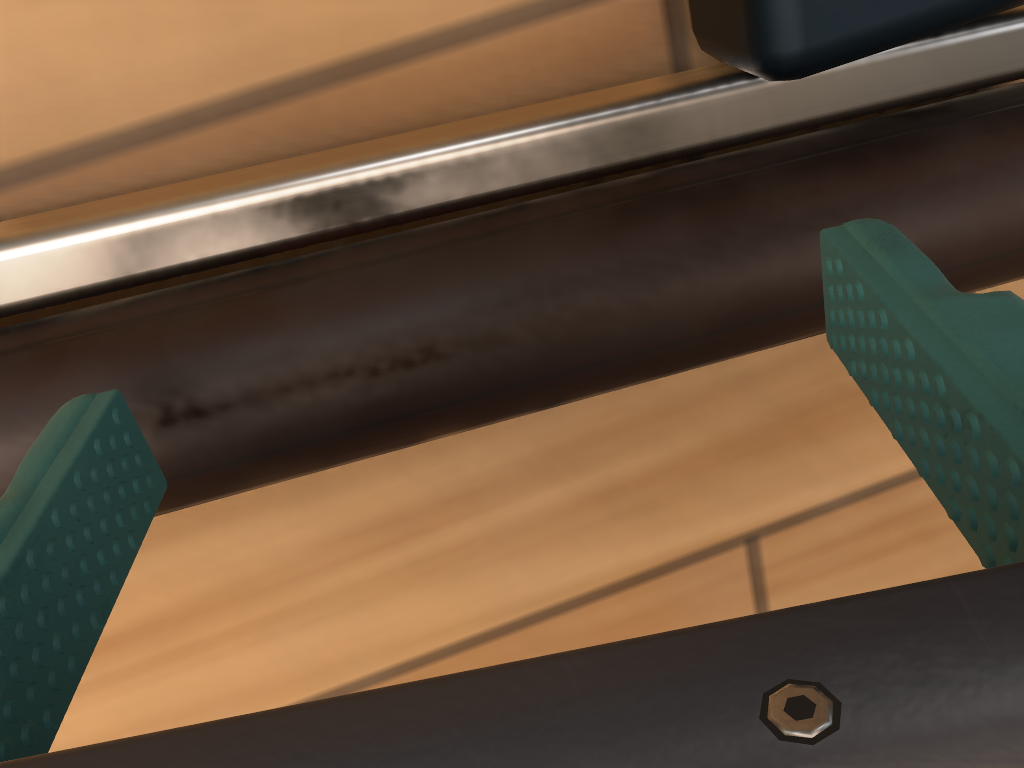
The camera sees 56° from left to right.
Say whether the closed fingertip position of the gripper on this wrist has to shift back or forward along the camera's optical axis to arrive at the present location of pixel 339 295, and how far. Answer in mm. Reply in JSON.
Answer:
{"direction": "forward", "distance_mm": 27}

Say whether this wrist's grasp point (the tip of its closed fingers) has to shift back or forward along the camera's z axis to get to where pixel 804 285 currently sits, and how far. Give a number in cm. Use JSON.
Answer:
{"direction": "forward", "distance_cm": 4.0}

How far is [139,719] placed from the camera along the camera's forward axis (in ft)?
0.841

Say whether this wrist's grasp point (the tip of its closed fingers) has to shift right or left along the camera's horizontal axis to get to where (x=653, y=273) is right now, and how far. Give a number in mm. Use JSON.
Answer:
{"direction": "right", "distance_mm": 34}

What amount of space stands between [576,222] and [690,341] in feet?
0.109

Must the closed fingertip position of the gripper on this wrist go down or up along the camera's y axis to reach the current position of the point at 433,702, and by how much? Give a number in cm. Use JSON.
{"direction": "down", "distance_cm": 2.5}

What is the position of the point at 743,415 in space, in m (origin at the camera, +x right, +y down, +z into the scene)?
(0.063, 0.009, 0.260)

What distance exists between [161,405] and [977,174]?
0.547ft

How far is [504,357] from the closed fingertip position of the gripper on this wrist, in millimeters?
31

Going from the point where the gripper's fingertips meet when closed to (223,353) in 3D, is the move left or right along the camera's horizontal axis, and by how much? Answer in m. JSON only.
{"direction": "left", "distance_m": 0.047}

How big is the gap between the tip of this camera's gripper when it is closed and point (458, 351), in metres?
0.028

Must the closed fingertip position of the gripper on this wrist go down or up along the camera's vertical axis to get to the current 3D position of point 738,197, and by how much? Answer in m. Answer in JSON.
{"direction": "up", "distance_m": 0.034}

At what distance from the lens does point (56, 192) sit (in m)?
0.190

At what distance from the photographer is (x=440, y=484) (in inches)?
9.66

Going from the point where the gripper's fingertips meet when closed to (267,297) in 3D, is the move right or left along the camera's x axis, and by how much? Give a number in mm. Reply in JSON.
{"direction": "left", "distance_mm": 40}

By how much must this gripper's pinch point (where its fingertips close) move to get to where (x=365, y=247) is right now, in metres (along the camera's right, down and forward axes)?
(-0.023, -0.024, 0.035)

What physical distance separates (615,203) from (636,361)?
3.2 cm

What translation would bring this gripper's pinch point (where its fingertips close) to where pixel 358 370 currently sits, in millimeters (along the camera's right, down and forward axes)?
(-23, 1, 25)

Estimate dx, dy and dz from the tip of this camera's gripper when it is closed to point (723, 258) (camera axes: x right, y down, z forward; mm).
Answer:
(48, -21, 35)

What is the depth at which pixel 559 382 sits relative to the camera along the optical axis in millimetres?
190
